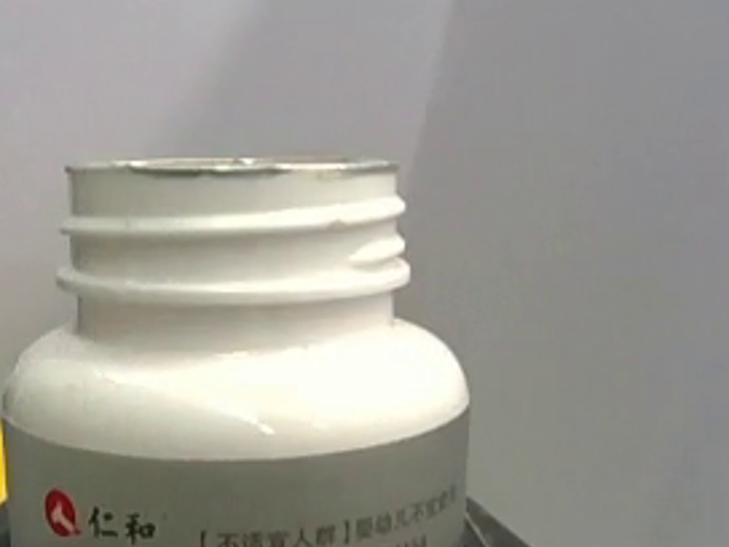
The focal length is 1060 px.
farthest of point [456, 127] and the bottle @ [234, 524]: Point [456, 127].
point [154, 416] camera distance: 0.091 m.
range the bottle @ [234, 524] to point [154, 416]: 0.012 m.
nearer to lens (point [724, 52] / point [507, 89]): Point [724, 52].
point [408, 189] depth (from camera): 1.124 m.
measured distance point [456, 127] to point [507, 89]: 0.078 m.
